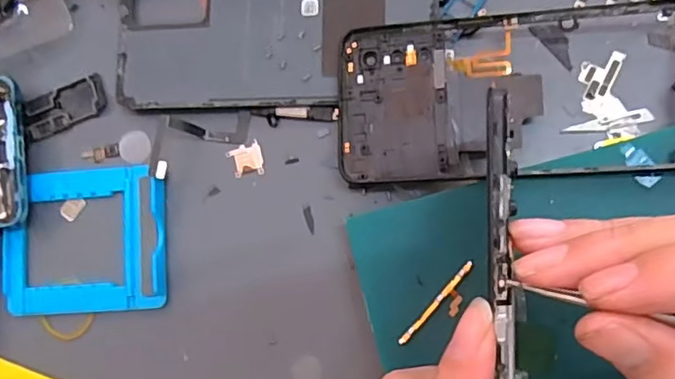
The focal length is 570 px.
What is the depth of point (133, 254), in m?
0.278
